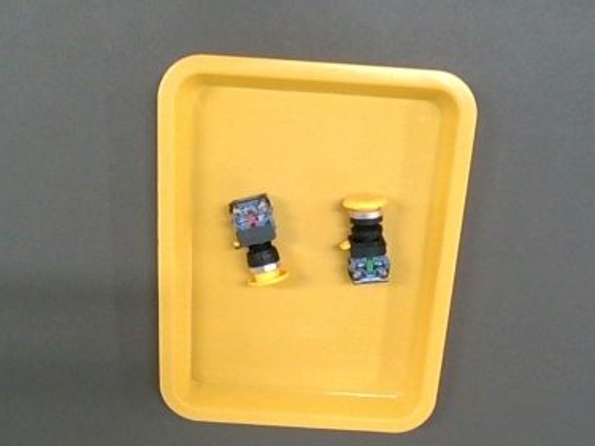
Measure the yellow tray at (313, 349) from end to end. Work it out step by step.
True span: about 33.2 cm
Edges: (295, 426), (320, 64)
Apparent span = sqrt((320 - 295)^2 + (426 - 64)^2) = 363 px
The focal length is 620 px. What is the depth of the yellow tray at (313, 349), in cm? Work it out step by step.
Depth = focal length * true span / apparent span = 620 * 33.2 / 363 = 56.7 cm
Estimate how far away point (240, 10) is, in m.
0.510
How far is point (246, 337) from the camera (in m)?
0.600
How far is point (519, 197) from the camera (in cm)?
55.2
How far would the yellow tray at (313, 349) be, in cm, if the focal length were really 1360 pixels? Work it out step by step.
Depth = focal length * true span / apparent span = 1360 * 33.2 / 363 = 124.4 cm
